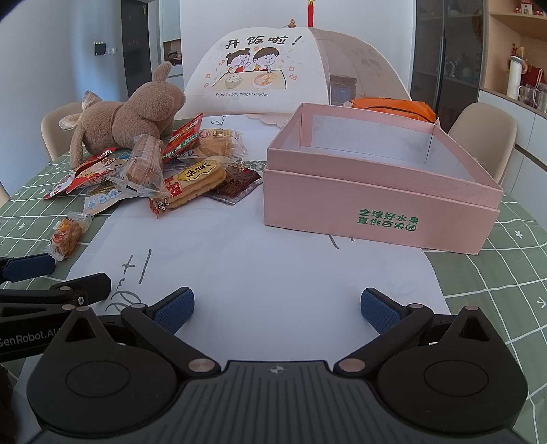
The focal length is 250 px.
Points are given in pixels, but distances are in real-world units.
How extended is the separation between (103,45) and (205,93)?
286.8cm

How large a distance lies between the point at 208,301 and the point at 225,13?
2060 millimetres

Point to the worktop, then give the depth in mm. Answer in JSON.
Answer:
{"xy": [274, 267], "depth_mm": 180}

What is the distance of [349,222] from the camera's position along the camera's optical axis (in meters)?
0.195

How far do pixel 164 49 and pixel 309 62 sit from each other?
428.7 cm

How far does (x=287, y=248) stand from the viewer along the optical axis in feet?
0.643

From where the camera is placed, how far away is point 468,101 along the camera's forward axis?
1.002 m

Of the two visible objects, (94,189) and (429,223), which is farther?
(94,189)

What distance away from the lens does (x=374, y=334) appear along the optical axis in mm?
136

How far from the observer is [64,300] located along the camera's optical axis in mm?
93

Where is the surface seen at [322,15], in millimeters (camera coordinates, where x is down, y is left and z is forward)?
(-1576, -341, 1356)

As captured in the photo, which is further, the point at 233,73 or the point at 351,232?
the point at 233,73

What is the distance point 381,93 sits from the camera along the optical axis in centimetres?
57.6

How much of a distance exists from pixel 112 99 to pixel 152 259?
3157 millimetres

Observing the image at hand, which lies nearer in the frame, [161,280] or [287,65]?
[161,280]

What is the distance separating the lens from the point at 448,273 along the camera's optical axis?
0.556ft

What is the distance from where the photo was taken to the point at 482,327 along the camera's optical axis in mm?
61

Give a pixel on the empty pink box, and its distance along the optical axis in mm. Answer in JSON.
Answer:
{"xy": [379, 177], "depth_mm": 167}

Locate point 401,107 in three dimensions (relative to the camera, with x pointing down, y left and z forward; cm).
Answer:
(-18.7, -19.0, 32.1)
